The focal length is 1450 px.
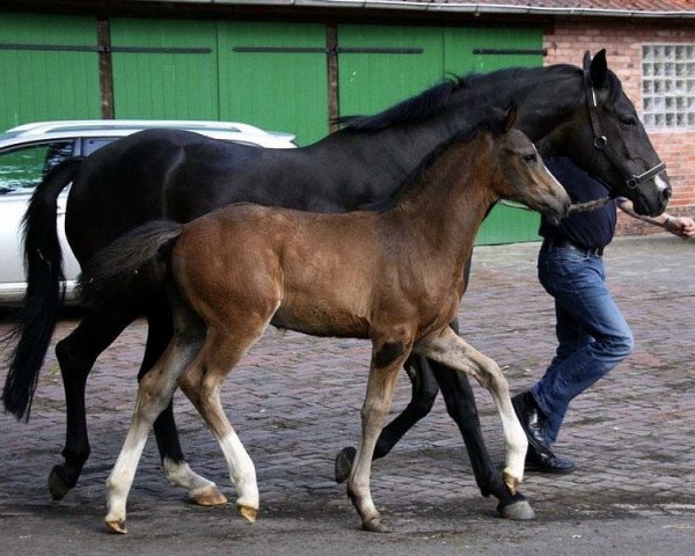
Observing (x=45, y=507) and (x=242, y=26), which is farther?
(x=242, y=26)

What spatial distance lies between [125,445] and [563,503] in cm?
207

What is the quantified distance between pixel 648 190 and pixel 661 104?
48.5 ft

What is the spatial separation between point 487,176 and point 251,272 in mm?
1117

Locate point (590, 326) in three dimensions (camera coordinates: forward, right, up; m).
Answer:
(7.40, 1.24, -0.25)

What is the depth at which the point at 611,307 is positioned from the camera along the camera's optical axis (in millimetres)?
7398

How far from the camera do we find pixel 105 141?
42.4ft

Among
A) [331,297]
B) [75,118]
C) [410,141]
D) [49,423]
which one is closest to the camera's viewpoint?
[331,297]

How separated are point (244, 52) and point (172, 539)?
1212cm

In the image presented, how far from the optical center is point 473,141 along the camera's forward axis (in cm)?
632

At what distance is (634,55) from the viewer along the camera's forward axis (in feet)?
68.8

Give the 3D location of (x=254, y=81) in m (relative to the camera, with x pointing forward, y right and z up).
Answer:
(17.78, -1.14, 2.41)

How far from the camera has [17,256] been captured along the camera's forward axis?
12.7 m

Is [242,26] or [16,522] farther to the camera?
[242,26]

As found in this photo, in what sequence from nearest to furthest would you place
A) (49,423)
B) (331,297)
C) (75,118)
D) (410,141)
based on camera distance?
(331,297) → (410,141) → (49,423) → (75,118)

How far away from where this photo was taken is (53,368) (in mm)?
10891

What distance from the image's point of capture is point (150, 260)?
20.6 feet

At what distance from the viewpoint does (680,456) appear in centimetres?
765

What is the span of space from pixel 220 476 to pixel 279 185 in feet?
4.99

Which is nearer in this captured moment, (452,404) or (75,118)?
(452,404)

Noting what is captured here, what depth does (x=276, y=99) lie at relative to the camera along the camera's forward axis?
17984 millimetres

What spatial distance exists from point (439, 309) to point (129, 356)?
576 cm

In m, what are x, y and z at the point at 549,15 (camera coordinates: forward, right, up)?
(19.73, 2.75, 3.57)
